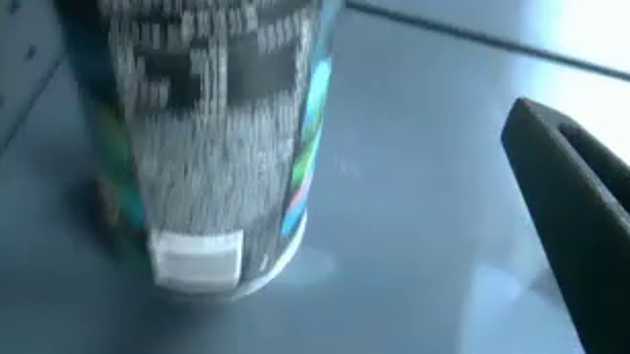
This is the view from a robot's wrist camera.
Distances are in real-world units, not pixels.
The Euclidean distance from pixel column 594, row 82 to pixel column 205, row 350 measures 18.2 cm.
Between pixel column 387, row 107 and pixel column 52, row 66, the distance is 13.0 cm.
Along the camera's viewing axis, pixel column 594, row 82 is 27.8 cm out.
